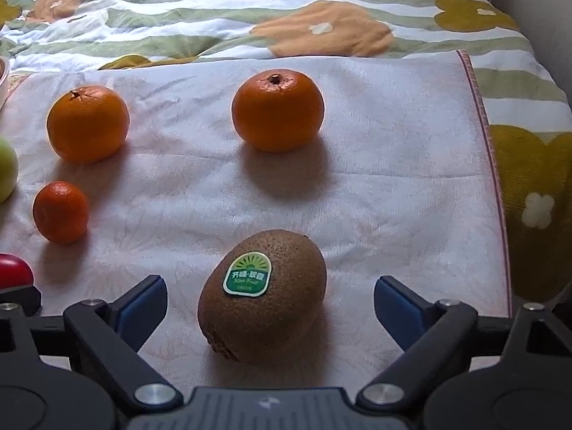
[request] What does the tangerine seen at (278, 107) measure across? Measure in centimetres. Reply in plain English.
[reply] I'd put it at 5.7 cm.
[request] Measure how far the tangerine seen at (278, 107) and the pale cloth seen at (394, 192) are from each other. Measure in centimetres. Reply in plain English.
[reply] I'd say 8.2 cm.
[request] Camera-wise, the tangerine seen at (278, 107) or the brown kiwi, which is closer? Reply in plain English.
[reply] The brown kiwi sits closer.
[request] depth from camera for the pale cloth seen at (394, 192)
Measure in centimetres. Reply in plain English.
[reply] Around 21.1 cm.
